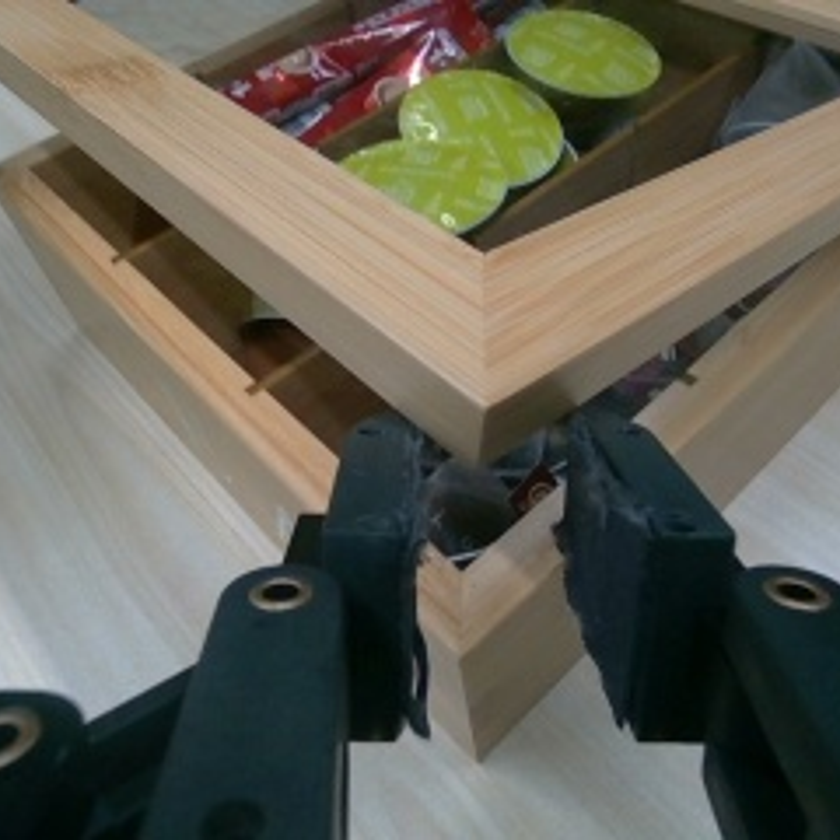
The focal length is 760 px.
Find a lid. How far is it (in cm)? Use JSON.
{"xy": [582, 54], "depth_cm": 25.4}
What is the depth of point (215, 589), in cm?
23.0
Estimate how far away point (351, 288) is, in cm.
9.7
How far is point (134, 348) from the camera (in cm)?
21.8
